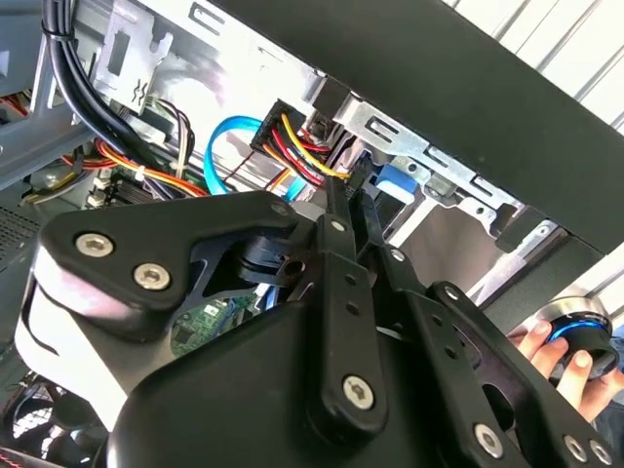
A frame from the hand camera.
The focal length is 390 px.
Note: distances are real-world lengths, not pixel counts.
[request] Kindly provide the distance between pixel (308, 439) and pixel (445, 419).
[reply] Roughly 0.026 m.
[request] Hey, which is nearer the camera, pixel (54, 151) or pixel (257, 71)?
[reply] Pixel (257, 71).
[request] I'd like to know the distance between pixel (54, 151) and pixel (257, 71).
[reply] Roughly 0.176 m.
[request] Say how far pixel (256, 361) is from pixel (202, 193).
[reply] Roughly 0.196 m.
[request] Is pixel (445, 419) or pixel (202, 193) the nearer one?
[reply] Pixel (445, 419).
[request] Please tell me the depth of pixel (308, 439) as seen from the camera.
[reply] Roughly 0.062 m.
[request] I'd like to know which is nearer the camera: pixel (256, 361) or pixel (501, 293).
[reply] Pixel (256, 361).
